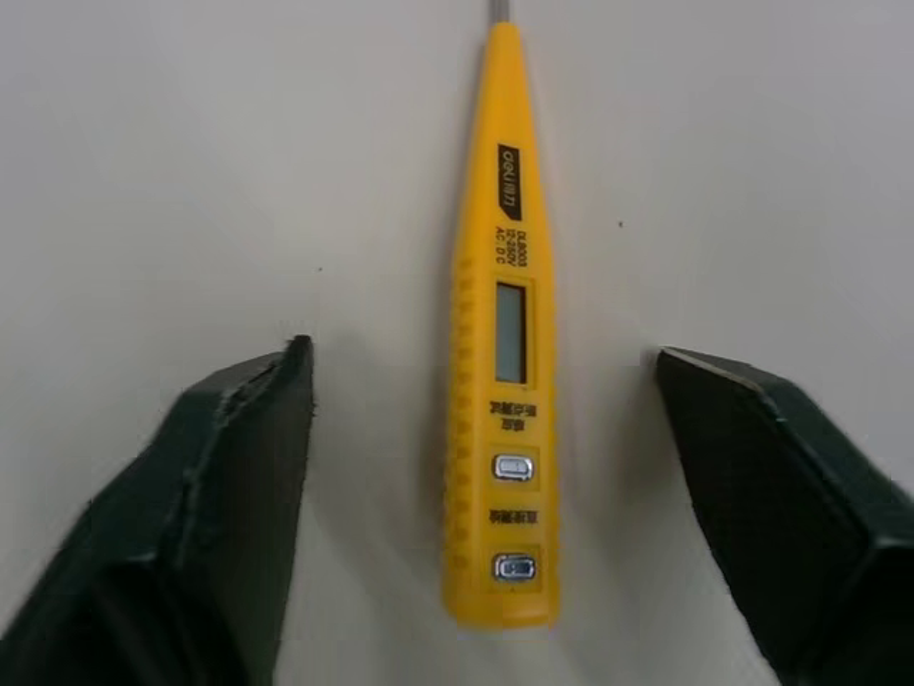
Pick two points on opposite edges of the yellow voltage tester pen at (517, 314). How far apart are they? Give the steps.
Real size ≈ 1.8 cm
Edges: (452, 314), (553, 314)
Apparent size = 553 - 452 = 101 px
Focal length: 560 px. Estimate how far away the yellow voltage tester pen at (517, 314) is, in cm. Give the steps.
Distance = focal length × real size / apparent size = 560 × 1.8 / 101 = 10.0 cm
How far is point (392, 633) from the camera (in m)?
0.097
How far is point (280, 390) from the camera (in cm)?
7.8
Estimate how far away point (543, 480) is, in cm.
8.9
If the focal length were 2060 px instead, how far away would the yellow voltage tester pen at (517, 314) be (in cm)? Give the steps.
Distance = focal length × real size / apparent size = 2060 × 1.8 / 101 = 36.7 cm
